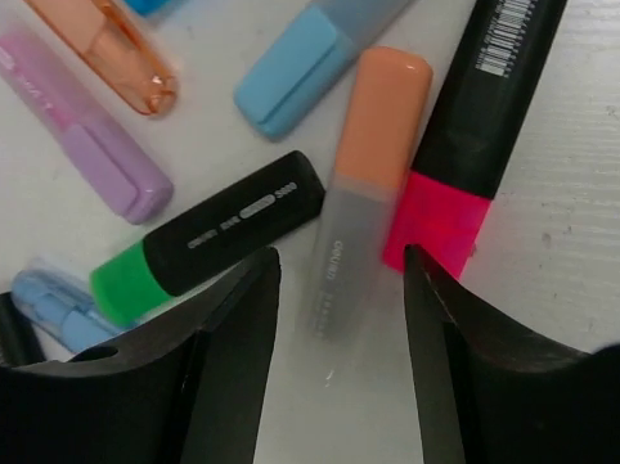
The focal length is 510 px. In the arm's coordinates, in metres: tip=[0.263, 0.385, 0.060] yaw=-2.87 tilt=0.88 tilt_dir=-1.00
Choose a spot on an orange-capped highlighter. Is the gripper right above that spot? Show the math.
Orange-capped highlighter: pixel (363, 181)
Spot straight below the gripper: (365, 246)
Offset right in the image ≈ 0.001 m
Offset up in the image ≈ 0.022 m
Image right, in the arm's axes = (cos(yaw), sin(yaw)) = (cos(-2.87), sin(-2.87)) = (-0.963, -0.268)
Image up, in the arm's axes = (-sin(yaw), cos(yaw)) = (0.268, -0.963)
Move = offset right * image right + offset up * image up = 0.001 * (-0.963, -0.268) + 0.022 * (0.268, -0.963) = (0.005, -0.021) m
Goal = tip + move = (0.263, 0.385) + (0.005, -0.021) = (0.268, 0.364) m
Length of the move = sqrt(0.005^2 + (-0.021)^2) = 0.022 m
Lined up (within 0.02 m)? 0.022 >= 0.02, so no
